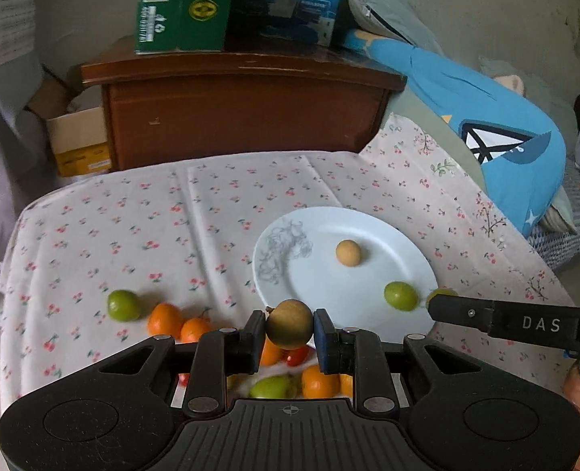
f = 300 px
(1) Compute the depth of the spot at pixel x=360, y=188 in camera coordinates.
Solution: 44.4 cm
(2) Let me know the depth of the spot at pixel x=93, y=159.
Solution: 46.9 cm
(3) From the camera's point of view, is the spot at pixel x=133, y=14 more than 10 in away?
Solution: yes
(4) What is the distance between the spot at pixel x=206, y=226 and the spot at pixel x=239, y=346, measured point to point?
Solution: 24.4 cm
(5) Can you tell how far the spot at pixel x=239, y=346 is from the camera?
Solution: 10.2 cm
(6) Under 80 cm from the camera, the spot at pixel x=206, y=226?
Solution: yes
